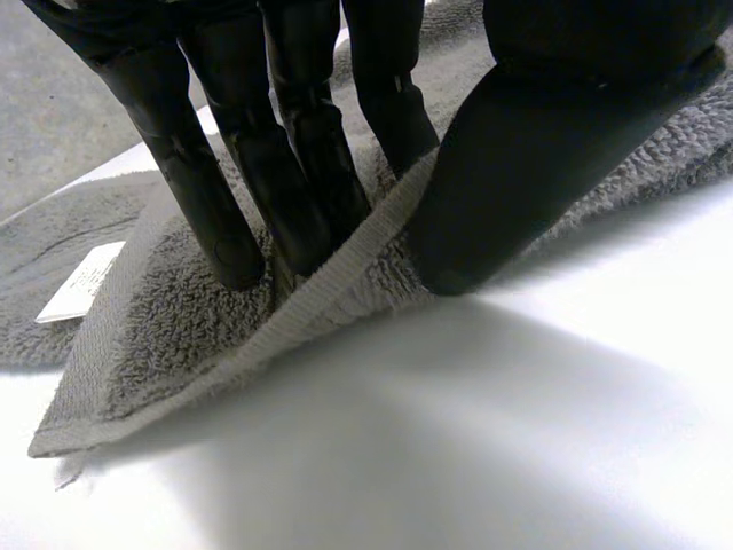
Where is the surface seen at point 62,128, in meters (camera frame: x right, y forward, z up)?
(-0.365, 0.533, 0.180)

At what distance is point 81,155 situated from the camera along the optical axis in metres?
0.552

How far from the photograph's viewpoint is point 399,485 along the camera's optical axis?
14.8 cm

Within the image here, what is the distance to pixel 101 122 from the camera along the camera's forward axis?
0.559m

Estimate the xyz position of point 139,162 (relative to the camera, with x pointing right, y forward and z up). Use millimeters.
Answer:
(-268, 523, 137)

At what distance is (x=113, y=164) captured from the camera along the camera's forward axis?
553mm

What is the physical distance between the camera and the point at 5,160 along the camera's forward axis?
50.3 centimetres

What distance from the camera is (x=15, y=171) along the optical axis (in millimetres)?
511

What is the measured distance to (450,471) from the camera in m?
0.148

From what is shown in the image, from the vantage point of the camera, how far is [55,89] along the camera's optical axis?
520 mm

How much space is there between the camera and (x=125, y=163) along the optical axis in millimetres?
537
